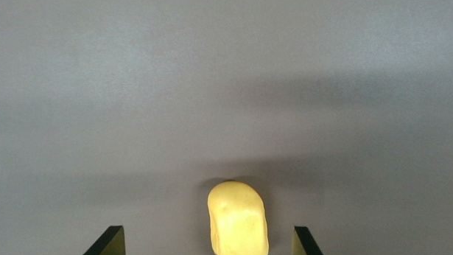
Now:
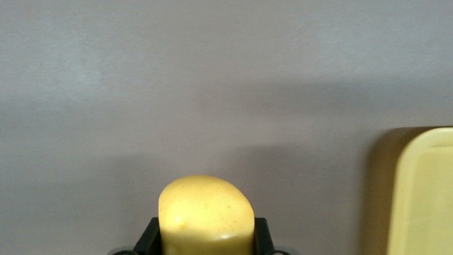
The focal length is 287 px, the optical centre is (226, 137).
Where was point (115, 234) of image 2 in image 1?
[276, 234]
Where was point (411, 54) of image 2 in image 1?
out of view
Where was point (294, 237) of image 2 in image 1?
[439, 239]
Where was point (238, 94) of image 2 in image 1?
[398, 109]
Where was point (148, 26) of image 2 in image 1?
[323, 49]
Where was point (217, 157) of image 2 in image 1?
[374, 165]
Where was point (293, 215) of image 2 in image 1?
[440, 218]
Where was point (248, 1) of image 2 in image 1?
[415, 25]
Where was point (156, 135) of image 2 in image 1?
[321, 146]
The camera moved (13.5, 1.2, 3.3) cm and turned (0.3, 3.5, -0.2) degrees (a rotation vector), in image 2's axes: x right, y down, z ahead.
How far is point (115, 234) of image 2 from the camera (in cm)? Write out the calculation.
In image 1: (276, 234)
Lens distortion: small
Without the rotation = (276, 234) rotated by (-0.3, -3.5, 0.2) degrees = (258, 235)
Parallax in x = 258 − 115 = 143 px
Pixels from centre = 258 − 226 = 32 px
Depth = (focal length × move right − pixels from centre × move ahead) ÷ parallax = (287 × 13.5 − 32 × 3.3) ÷ 143 = (3874.5 − 105.6) ÷ 143 = 3768.9 ÷ 143 = 26.4 cm
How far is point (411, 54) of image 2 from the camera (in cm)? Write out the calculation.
In image 1: out of view, so can't triangulate
Estimated depth ≈ 24.2 cm
